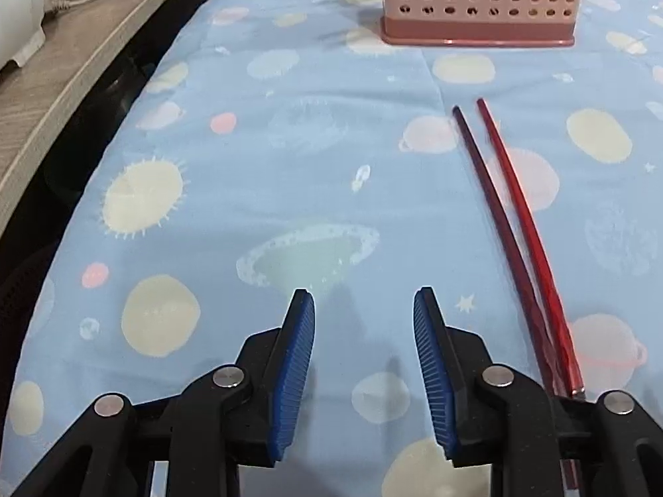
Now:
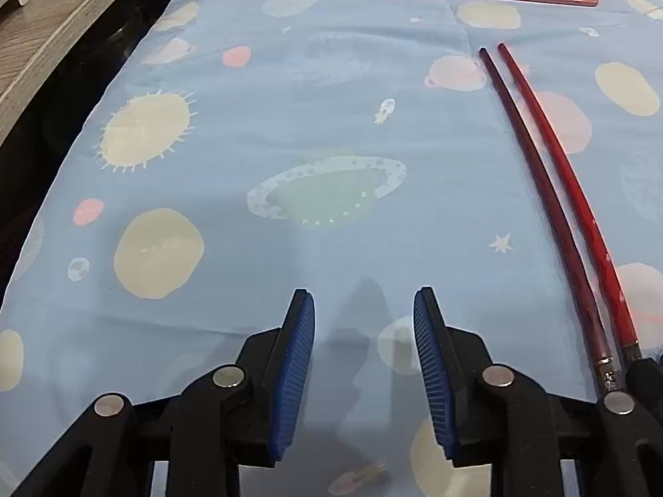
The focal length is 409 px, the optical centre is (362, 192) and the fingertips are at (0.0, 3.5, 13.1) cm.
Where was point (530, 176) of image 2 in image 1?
[496, 236]
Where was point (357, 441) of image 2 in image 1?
[334, 480]
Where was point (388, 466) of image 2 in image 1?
out of view
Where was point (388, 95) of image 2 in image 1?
[364, 162]
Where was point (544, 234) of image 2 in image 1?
[508, 292]
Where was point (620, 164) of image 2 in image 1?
[586, 217]
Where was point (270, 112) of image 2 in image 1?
[255, 182]
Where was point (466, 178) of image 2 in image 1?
[435, 242]
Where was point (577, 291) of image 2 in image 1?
[538, 344]
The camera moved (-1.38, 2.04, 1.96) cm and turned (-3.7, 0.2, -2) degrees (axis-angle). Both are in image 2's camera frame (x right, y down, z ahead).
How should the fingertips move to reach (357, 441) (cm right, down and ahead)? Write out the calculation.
In image 1: (334, 480)
Lens distortion: too large to triangulate
Depth by eye ≈ 12.5 cm
Right of the camera ≈ -0.2 cm
Down from the camera ≈ 8.8 cm
Offset = (right, down, depth) − fingertips = (-0.2, 8.8, 12.5) − (0.0, 3.5, 13.1) = (-0.2, 5.3, -0.6) cm
Is that point where the fingertips would close? no
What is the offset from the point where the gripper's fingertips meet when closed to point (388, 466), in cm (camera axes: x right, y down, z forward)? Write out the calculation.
In image 1: out of view, so can't triangulate
Depth by eye ≈ 11.9 cm
Right of the camera ≈ 0.9 cm
Down from the camera ≈ 9.6 cm
Offset = (right, down, depth) − fingertips = (0.9, 9.6, 11.9) − (0.0, 3.5, 13.1) = (0.9, 6.1, -1.2) cm
Is that point where the fingertips would close? no
